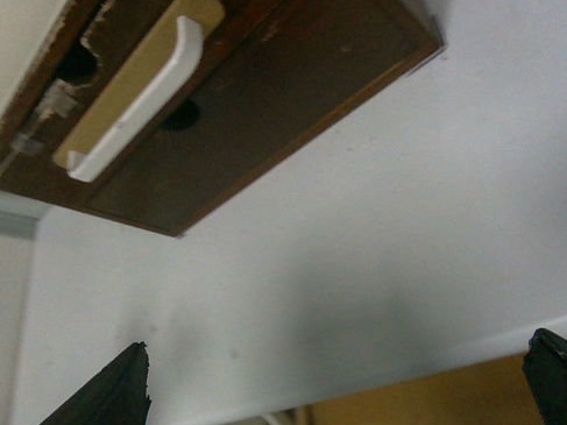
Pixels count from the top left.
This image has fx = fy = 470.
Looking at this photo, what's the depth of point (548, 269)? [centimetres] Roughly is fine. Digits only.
26
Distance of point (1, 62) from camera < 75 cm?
yes
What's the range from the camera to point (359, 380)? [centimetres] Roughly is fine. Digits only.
32
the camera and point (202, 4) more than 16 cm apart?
yes
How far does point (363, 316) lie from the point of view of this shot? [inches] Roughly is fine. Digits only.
13
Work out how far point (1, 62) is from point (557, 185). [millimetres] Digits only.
357
